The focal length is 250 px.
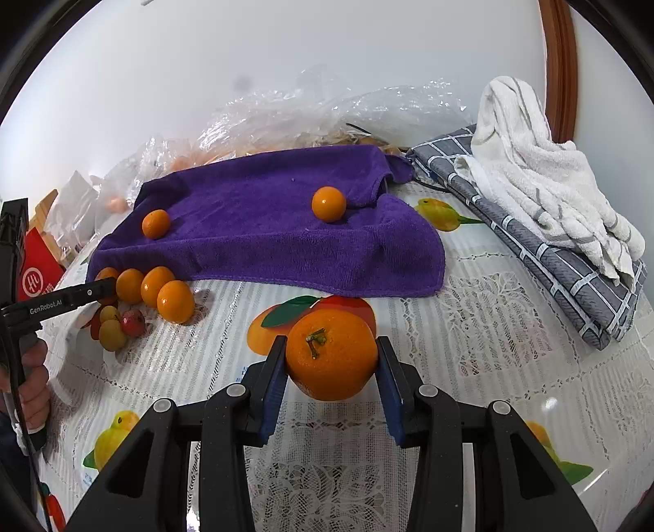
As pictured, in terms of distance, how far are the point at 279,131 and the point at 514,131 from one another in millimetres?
320

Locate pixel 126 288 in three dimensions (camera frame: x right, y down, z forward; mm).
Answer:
(-186, 8, 172)

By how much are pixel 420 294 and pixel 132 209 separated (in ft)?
1.632

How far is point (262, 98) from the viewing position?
0.323 m

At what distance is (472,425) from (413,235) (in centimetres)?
12.2

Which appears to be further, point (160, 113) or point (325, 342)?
point (160, 113)

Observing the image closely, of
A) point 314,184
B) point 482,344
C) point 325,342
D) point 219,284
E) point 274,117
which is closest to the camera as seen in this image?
point 325,342

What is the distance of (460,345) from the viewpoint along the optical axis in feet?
0.443

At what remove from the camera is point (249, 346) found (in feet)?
0.497

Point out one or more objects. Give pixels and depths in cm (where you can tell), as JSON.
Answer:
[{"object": "grey checked cloth", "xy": [552, 262]}, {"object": "white towel", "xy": [543, 172]}, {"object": "kumquat", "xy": [328, 204], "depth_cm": 21.4}, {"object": "mandarin", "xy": [155, 224], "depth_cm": 24.0}, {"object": "red box", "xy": [37, 274]}]

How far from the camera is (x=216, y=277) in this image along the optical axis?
0.639 feet

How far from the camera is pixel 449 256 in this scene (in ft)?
0.625

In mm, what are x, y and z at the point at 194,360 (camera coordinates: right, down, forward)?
(-93, 55, 146)

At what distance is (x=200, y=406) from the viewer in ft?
0.224

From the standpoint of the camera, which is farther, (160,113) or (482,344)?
(160,113)

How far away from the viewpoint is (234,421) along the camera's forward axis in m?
0.062

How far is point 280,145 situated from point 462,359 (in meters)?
0.354

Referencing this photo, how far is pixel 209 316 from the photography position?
17.2 centimetres
